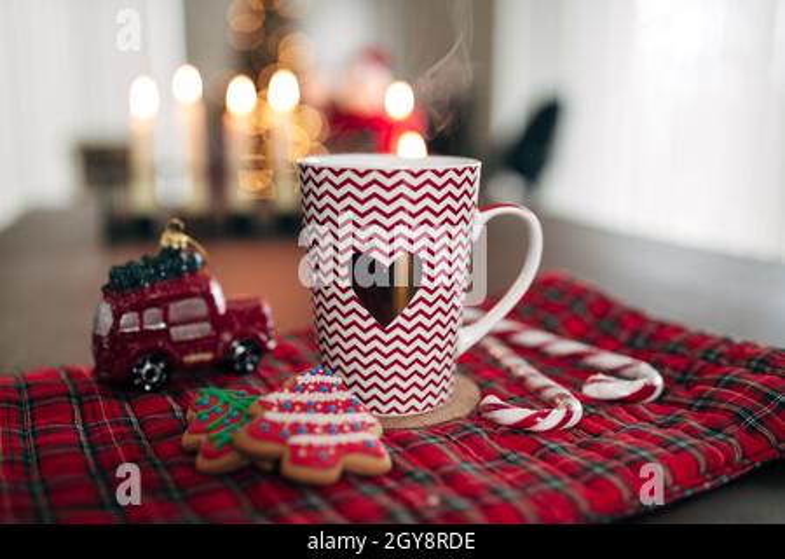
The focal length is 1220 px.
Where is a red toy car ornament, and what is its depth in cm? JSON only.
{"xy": [175, 318], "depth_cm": 62.8}
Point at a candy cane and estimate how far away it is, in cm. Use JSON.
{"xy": [611, 365], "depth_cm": 64.9}
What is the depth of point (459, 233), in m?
0.577
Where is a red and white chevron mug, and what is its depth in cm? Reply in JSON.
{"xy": [400, 273], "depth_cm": 57.0}
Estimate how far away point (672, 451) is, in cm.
53.7
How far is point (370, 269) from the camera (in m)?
0.571
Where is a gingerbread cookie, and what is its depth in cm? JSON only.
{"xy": [314, 430], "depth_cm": 51.7}
